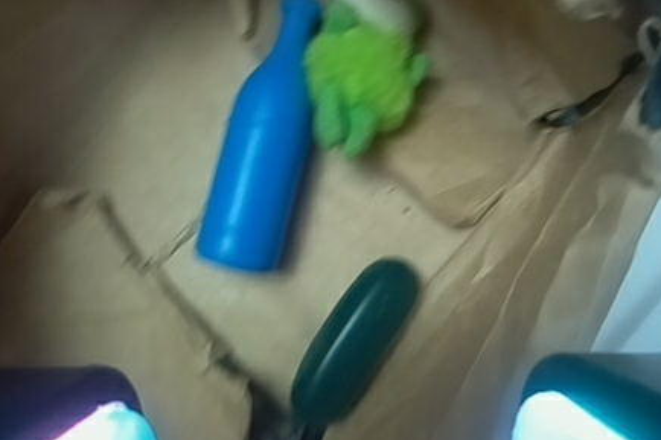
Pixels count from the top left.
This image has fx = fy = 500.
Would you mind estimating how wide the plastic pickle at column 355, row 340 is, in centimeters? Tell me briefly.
In reality, the plastic pickle at column 355, row 340 is 2.8 centimeters wide.

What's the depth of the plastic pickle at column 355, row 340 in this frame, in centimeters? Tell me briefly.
The plastic pickle at column 355, row 340 appears at a camera distance of 18.9 centimeters.

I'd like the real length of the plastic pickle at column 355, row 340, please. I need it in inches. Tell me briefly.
The estimated length of the plastic pickle at column 355, row 340 is 3.0 inches.

